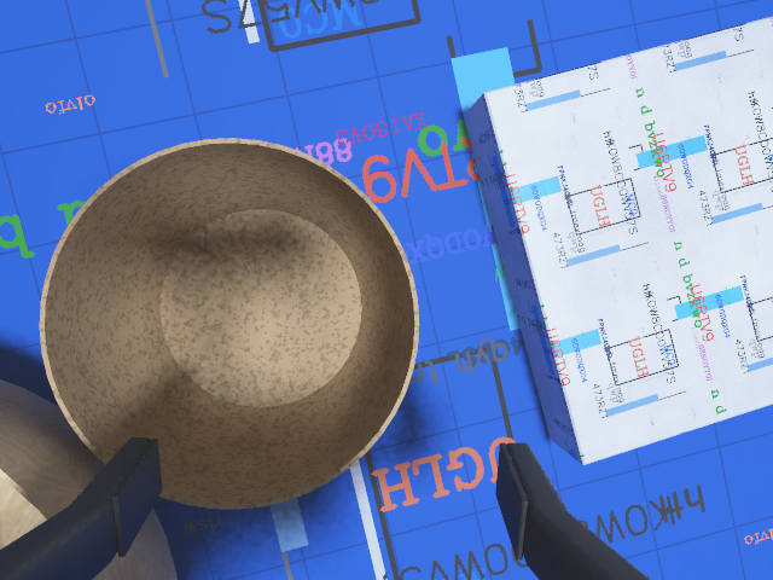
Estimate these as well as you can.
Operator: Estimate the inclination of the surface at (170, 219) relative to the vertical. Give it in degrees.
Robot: 16 degrees
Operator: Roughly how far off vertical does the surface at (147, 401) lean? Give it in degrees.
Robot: 12 degrees
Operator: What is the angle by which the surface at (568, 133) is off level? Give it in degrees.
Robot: 0 degrees
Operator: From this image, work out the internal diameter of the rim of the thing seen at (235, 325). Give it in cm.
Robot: 11.4 cm
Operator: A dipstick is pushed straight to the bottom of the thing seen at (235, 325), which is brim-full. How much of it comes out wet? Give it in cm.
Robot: 7.6 cm
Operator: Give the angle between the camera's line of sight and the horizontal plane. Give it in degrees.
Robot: 84 degrees
